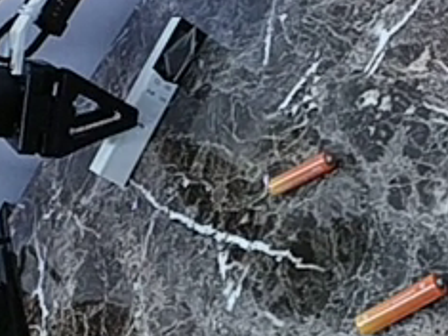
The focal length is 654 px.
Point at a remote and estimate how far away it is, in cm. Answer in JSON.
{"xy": [147, 103], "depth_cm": 54.8}
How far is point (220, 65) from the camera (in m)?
0.512
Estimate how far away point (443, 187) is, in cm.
29.2
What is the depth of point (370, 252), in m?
0.306
